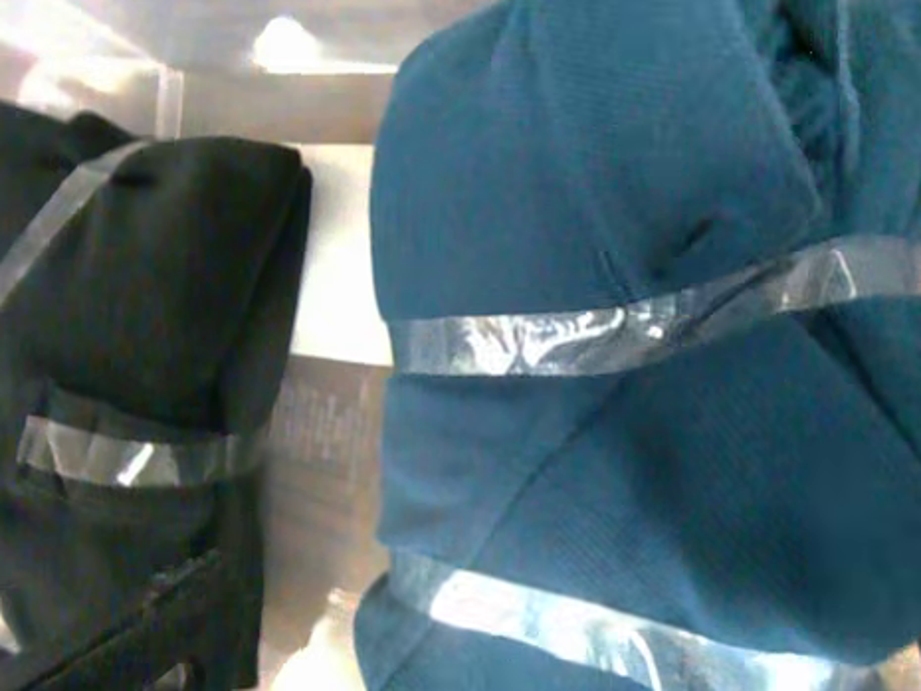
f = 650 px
In the direction the gripper is pointing, how far off is the black garment seen at (121, 335)? In centimeters, please.
roughly 8.8 cm
How much do I need to move up or down, in my own frame, to center the gripper on the black garment seen at (121, 335)? In centimeters, please.
up by 0.3 cm
Should you shift left or right to be lined up with the black garment seen at (121, 335)?
left
